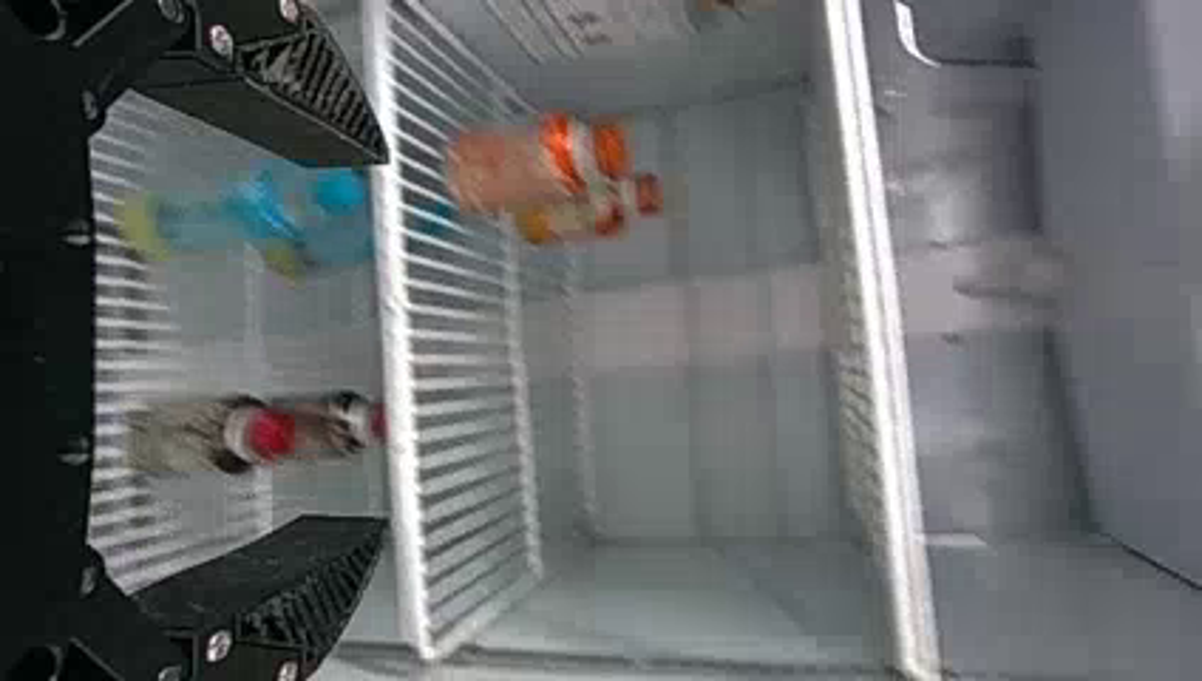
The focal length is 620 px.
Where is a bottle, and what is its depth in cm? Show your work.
Pixel: (514, 165)
Edge pixels: (447, 179), (625, 143)
Span in the image = sqrt((625 - 447)^2 + (179 - 143)^2) = 182 px
True span ≈ 13.1 cm
Depth = focal length * true span / span in the image = 620 * 13.1 / 182 = 44.6 cm
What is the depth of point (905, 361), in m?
0.616
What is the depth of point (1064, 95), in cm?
50.6
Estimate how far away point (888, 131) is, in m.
0.612
